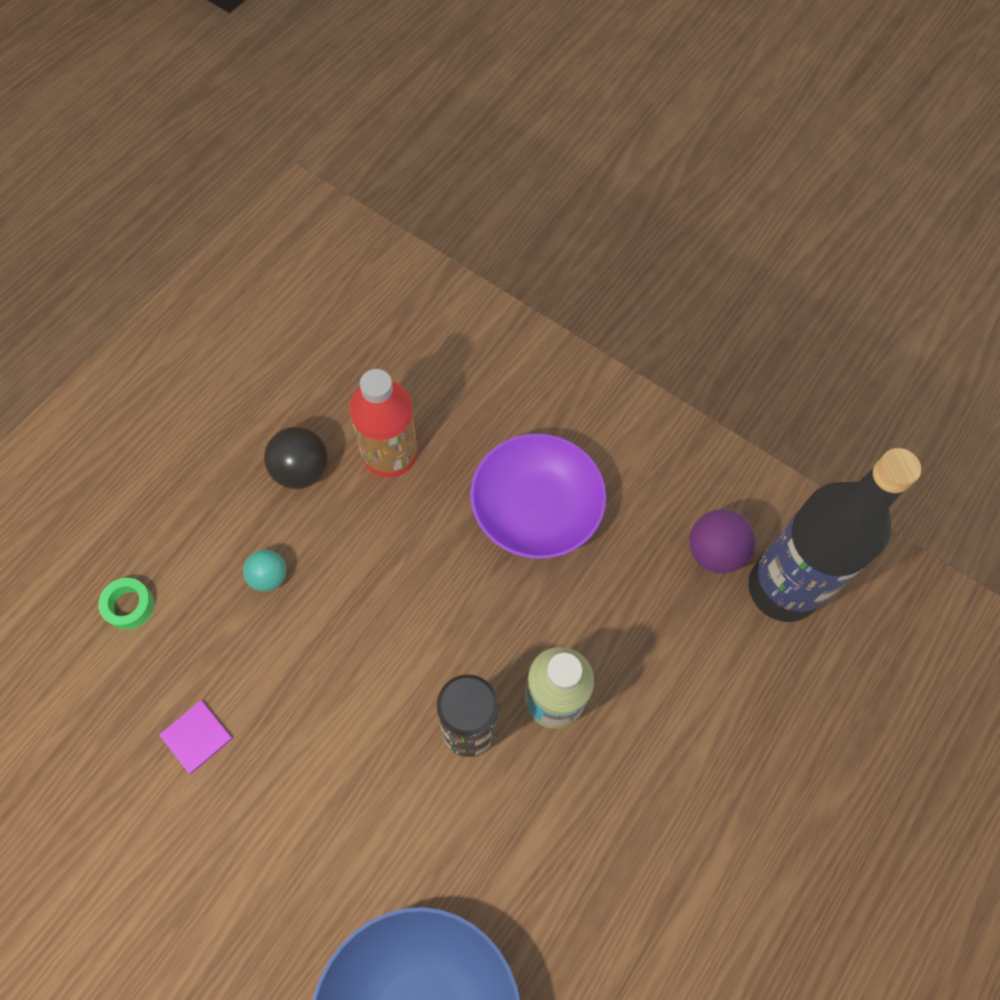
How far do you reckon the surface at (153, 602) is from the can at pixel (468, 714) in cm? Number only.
37.8
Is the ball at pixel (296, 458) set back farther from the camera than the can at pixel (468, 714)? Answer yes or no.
Yes
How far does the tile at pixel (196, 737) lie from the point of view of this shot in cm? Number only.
92.0
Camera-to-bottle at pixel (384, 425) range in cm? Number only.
93.6
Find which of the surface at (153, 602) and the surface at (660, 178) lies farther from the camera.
surface at (660, 178)
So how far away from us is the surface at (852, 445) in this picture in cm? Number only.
186.3
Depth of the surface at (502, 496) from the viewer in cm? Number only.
102.8
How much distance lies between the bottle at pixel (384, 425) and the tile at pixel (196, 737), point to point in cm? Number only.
35.4
